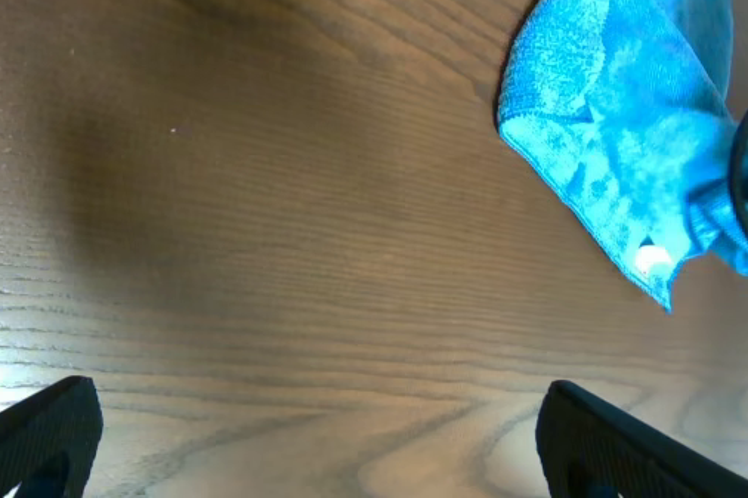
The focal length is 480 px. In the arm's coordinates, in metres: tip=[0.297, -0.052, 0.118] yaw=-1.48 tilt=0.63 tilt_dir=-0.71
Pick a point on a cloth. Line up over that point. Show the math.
Cloth: at (614, 118)
Where the gripper would land: (171, 301)
Offset right in the picture ≈ 0.297 m
Offset up in the picture ≈ 0.110 m
Picture right, in the arm's axes = (cos(yaw), sin(yaw)) = (cos(-1.48), sin(-1.48)) = (0.091, -0.996)
Picture up, in the arm's axes = (-sin(yaw), cos(yaw)) = (0.996, 0.091)
Move = offset right · picture right + offset up · picture up = 0.297 · (0.091, -0.996) + 0.110 · (0.996, 0.091) = (0.137, -0.286) m
Target = tip + move = (0.297, -0.052) + (0.137, -0.286) = (0.434, -0.338) m
Length of the move = √(0.137² + (-0.286)²) = 0.317 m
Lined up already (within 0.02 m)? 0.317 ≥ 0.02, so no
